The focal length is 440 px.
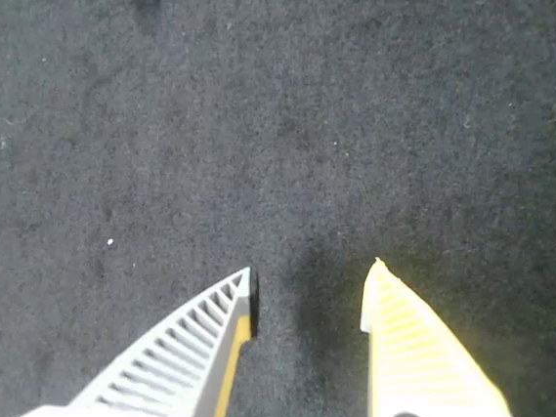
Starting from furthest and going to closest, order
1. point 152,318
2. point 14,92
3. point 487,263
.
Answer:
1. point 14,92
2. point 152,318
3. point 487,263

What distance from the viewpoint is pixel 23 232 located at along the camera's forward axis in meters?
0.165

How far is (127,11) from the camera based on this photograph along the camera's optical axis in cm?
16.4

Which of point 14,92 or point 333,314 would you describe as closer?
point 333,314

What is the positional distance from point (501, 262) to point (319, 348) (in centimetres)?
5.7

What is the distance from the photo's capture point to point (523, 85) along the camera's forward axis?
12.8 centimetres

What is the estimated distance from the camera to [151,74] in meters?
0.159

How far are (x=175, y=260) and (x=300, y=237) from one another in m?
0.043

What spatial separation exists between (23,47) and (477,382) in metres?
0.190

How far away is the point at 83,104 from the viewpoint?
0.164 meters

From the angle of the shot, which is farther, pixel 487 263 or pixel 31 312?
pixel 31 312

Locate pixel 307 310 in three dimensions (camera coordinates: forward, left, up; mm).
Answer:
(136, -9, -31)

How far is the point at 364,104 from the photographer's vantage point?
0.455 feet

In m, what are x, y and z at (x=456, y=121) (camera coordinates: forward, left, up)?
(0.132, -0.053, 0.026)

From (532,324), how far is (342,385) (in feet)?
0.179

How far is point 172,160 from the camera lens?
6.01 inches

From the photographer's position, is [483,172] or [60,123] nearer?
[483,172]

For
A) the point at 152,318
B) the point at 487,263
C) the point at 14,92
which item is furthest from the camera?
the point at 14,92

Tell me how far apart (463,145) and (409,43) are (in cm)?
3.6

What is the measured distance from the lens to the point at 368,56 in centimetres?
14.0

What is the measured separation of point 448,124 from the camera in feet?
0.433

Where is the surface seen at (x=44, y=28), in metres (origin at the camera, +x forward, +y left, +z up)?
(0.173, 0.090, 0.069)

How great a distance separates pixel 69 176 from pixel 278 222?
0.264 feet
